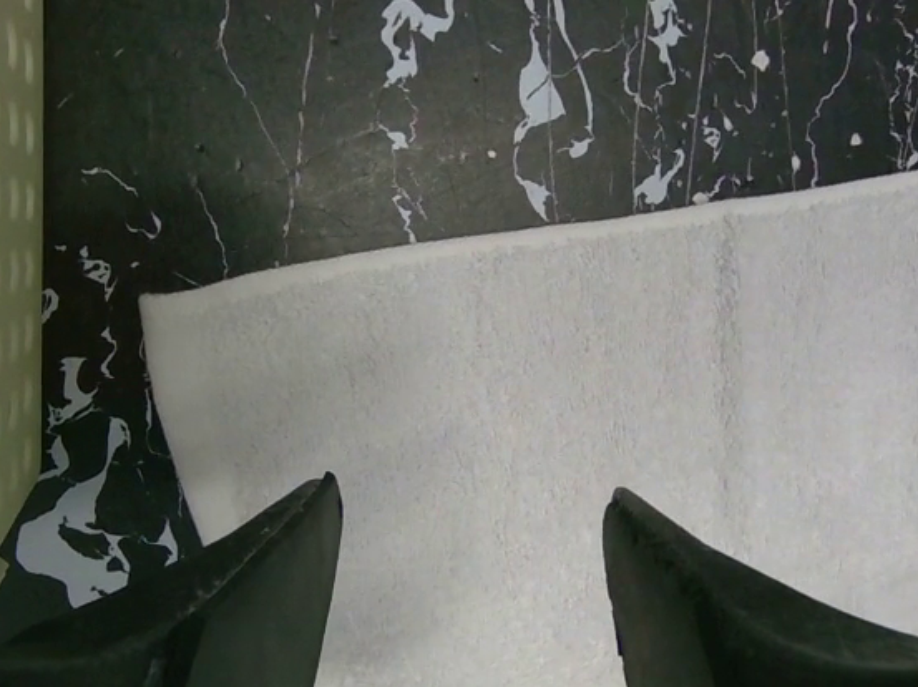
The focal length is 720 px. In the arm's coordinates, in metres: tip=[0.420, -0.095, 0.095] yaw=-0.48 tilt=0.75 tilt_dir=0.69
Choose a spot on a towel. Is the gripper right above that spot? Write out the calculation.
Towel: at (782, 417)
Spot straight below the gripper: (387, 420)
Error right in the image ≈ 0.148 m
Error up in the image ≈ -0.010 m
Image right, in the arm's axes = (cos(yaw), sin(yaw)) = (cos(-0.48), sin(-0.48)) = (0.887, -0.462)
Image up, in the arm's axes = (-sin(yaw), cos(yaw)) = (0.462, 0.887)
Move = error right × image right + error up × image up = 0.148 × (0.887, -0.462) + (-0.010) × (0.462, 0.887) = (0.127, -0.077) m
New position = tip + move = (0.420, -0.095) + (0.127, -0.077) = (0.547, -0.172) m
Distance to move = √(0.127² + (-0.077)²) = 0.149 m
Lined up (within 0.02 m)? 0.149 ≥ 0.02, so no
